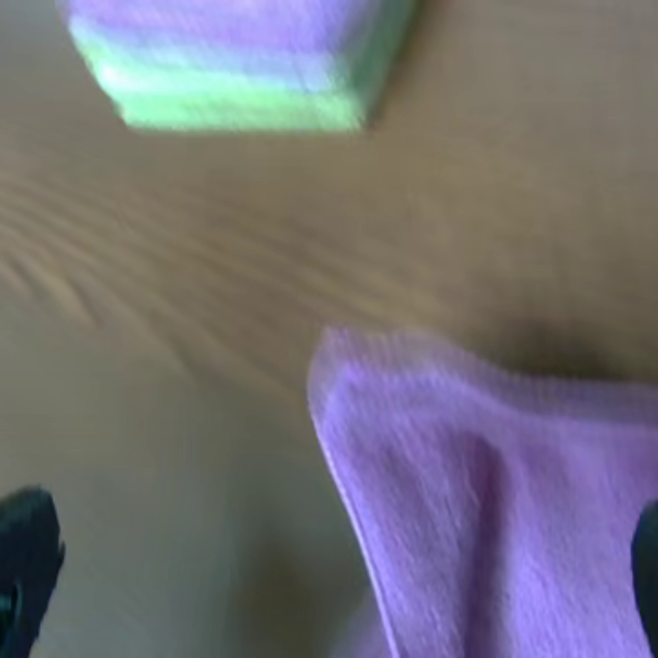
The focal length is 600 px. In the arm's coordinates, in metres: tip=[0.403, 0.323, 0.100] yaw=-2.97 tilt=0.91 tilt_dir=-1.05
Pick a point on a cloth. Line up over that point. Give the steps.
Cloth: at (499, 466)
Where the gripper would land: (474, 563)
Gap right in the image ≈ 0.011 m
Gap up in the image ≈ 0.028 m
Image right, in the arm's axes = (cos(yaw), sin(yaw)) = (cos(-2.97), sin(-2.97)) = (-0.985, -0.171)
Image up, in the arm's axes = (-sin(yaw), cos(yaw)) = (0.171, -0.985)
Move = gap right × image right + gap up × image up = 0.011 × (-0.985, -0.171) + 0.028 × (0.171, -0.985) = (-0.006, -0.029) m
Target = tip + move = (0.403, 0.323) + (-0.006, -0.029) = (0.397, 0.294) m
Distance to move = √((-0.006)² + (-0.029)²) = 0.030 m
Lined up to begin with (within 0.02 m)? 0.030 ≥ 0.02, so no
